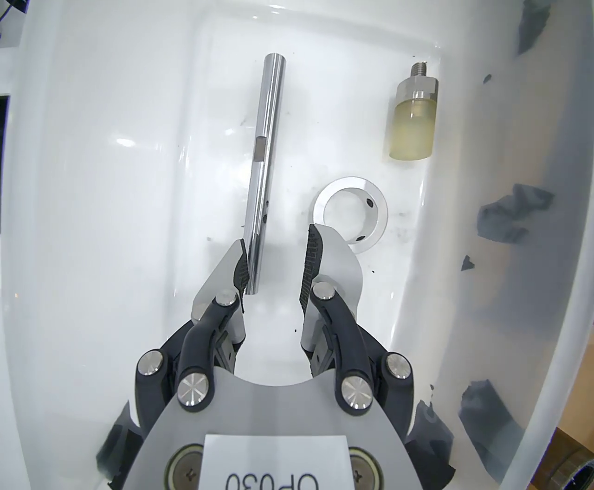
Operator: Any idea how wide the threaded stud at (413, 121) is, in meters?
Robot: 0.026 meters.
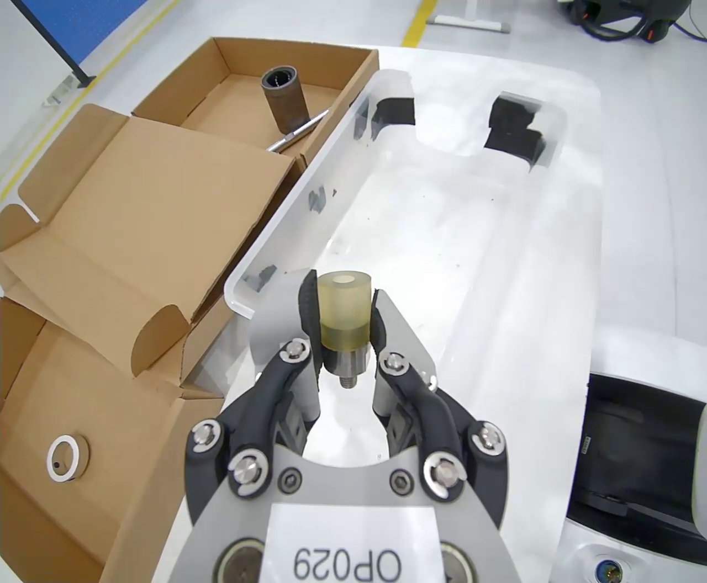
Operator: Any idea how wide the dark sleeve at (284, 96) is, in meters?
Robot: 0.051 meters.
